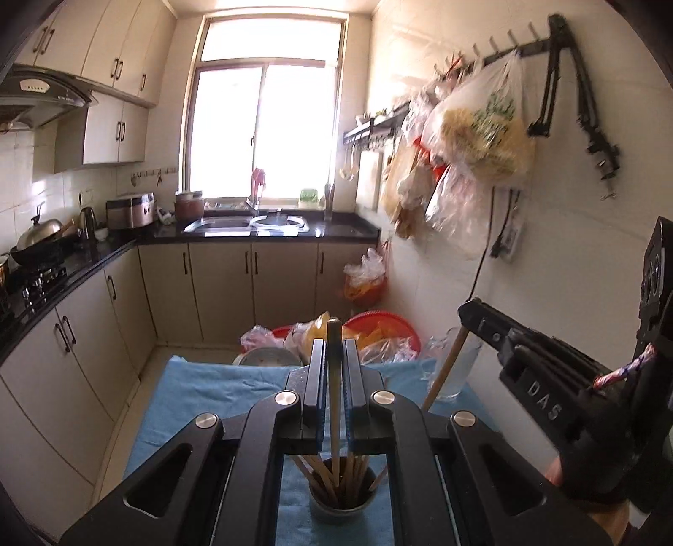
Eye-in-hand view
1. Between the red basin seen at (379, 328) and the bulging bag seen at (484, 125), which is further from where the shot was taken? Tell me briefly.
Looks like the red basin.
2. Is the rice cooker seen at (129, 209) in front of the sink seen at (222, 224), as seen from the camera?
Yes.
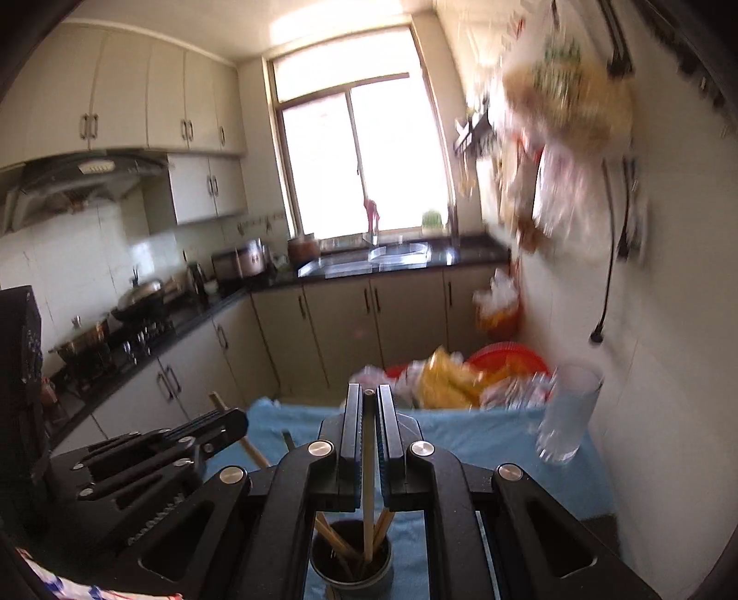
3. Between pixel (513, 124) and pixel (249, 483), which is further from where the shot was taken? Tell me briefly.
Looks like pixel (513, 124).
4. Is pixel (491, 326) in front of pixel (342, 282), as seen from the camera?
Yes.
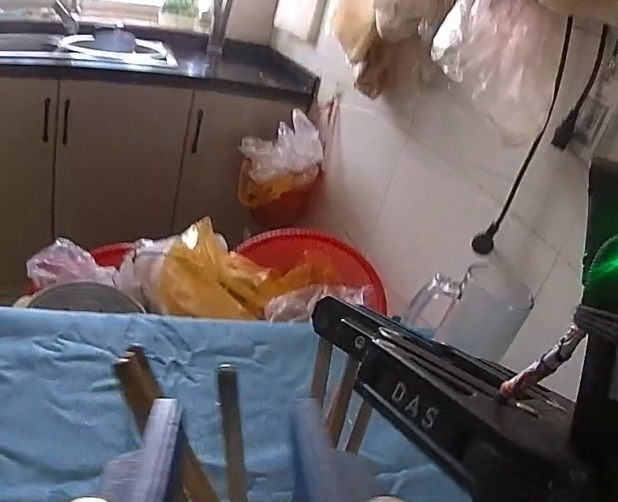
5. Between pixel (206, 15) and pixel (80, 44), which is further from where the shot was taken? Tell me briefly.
Looks like pixel (206, 15).
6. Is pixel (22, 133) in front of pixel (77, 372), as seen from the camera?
No.
